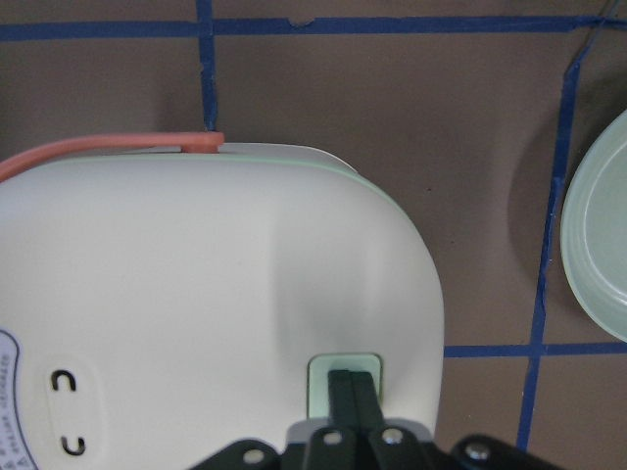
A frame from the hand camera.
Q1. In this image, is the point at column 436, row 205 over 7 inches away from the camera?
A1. yes

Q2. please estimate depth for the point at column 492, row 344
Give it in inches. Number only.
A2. 14.0

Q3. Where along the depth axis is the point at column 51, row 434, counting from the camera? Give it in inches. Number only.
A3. 6.3

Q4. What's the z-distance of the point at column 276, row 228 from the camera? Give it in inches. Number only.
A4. 5.8

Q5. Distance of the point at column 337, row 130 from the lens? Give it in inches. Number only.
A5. 12.2

